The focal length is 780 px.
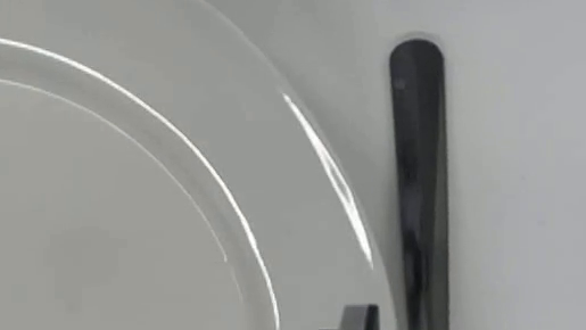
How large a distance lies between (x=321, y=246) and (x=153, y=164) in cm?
5.5

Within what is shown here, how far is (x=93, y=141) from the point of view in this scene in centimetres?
24.6

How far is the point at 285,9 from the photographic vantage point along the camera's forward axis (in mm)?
232

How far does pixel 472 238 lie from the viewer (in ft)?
0.744

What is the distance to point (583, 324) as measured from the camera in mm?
221

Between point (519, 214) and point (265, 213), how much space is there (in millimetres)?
75

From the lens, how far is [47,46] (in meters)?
0.243

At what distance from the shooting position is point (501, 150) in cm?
22.2

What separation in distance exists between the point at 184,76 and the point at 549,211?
0.367ft

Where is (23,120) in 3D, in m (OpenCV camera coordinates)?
(-0.077, -0.012, 0.250)

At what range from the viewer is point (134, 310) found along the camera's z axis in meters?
0.250

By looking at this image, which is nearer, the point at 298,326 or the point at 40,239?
the point at 298,326

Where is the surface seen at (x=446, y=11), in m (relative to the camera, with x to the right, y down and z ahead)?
(0.044, -0.043, 0.221)

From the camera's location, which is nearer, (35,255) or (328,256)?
(328,256)

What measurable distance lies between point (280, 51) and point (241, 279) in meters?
0.068

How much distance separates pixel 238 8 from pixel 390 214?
0.074m

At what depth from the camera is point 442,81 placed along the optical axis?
0.222m

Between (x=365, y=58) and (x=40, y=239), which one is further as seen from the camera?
(x=40, y=239)

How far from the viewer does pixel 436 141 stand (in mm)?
224

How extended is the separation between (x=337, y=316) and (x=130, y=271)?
6.6 centimetres

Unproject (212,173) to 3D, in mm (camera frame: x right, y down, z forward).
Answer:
(-23, 3, 236)
